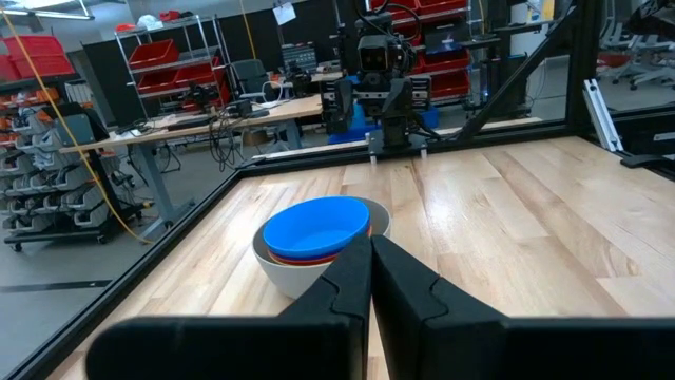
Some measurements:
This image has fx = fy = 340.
<question>Can you tell me which is farther away, the surface at (59, 151) or the surface at (465, 31)?</question>
<answer>The surface at (465, 31).</answer>
<question>Can you tell me which is farther away, the surface at (465, 110) or the surface at (25, 155)?</question>
<answer>The surface at (465, 110).</answer>
<question>Can you tell me which is farther away, the surface at (443, 290) or the surface at (393, 57)?</question>
<answer>The surface at (393, 57).</answer>
<question>What's the as-the-crow-flies distance from the surface at (443, 290) to the surface at (69, 86)? A rough figure will do.</question>
<answer>Approximately 3.0 m.</answer>
<question>Guess how far the surface at (69, 86) is from the lens. A rough figure will do.</question>
<answer>Approximately 2.3 m.</answer>
